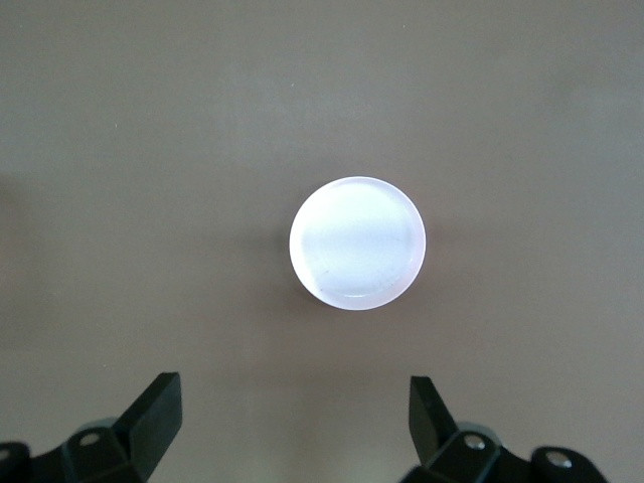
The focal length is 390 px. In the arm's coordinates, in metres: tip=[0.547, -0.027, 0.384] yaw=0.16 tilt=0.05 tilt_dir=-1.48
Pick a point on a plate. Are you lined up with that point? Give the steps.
Plate: pixel (356, 242)
Where the gripper would land: (314, 241)
Error right in the picture ≈ 0.058 m
Error up in the picture ≈ -0.002 m
Picture right, in the arm's axes = (cos(yaw), sin(yaw)) = (cos(0.16), sin(0.16)) = (0.987, 0.159)
Picture up, in the arm's axes = (-sin(yaw), cos(yaw)) = (-0.159, 0.987)
Move = error right × picture right + error up × picture up = 0.058 × (0.987, 0.159) + (-0.002) × (-0.159, 0.987) = (0.058, 0.007) m
Target = tip + move = (0.547, -0.027) + (0.058, 0.007) = (0.605, -0.020) m
Distance to move = √(0.058² + 0.007²) = 0.058 m
Lined up (within 0.02 m)? 0.058 ≥ 0.02, so no
